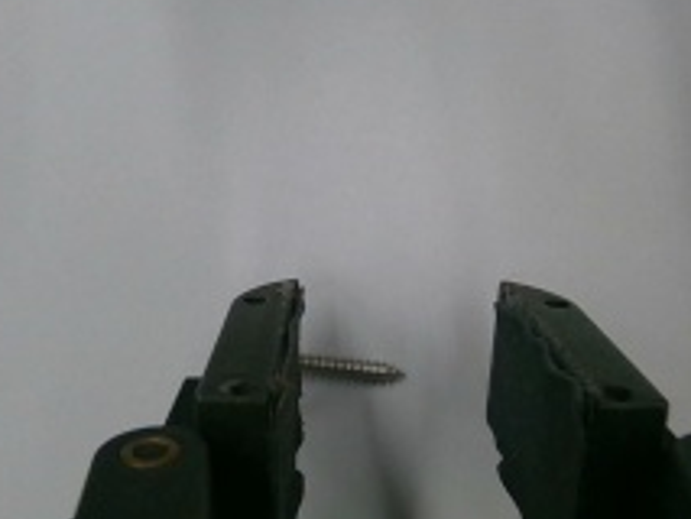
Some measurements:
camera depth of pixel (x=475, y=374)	4.4 inches
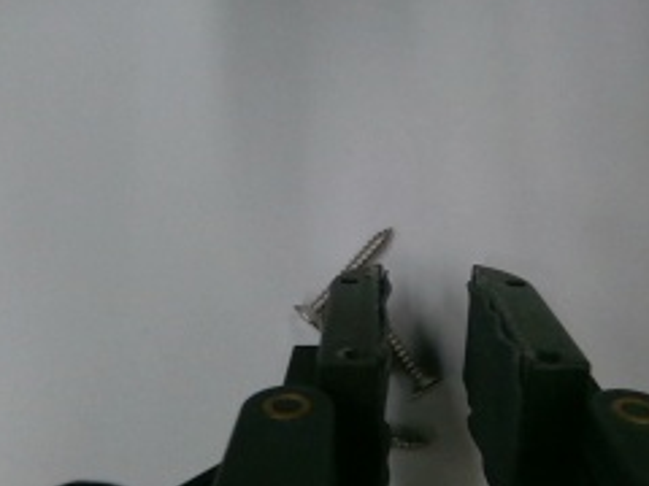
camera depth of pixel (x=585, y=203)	4.4 inches
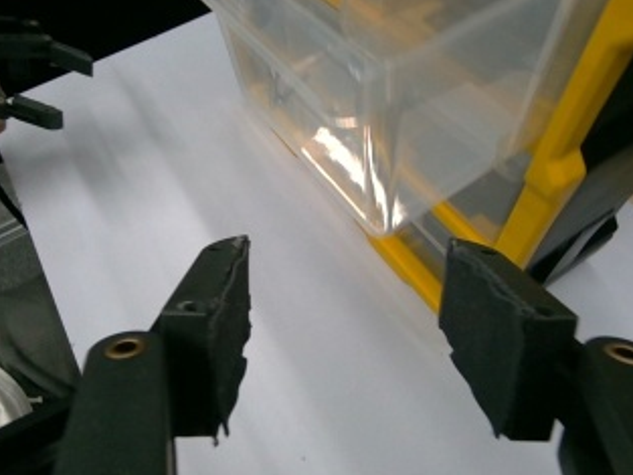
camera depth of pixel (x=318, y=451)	12.7 inches
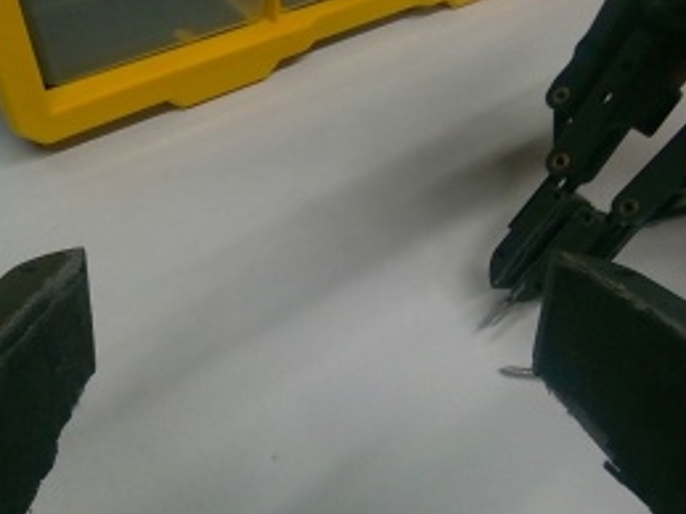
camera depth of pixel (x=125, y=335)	7.6 inches
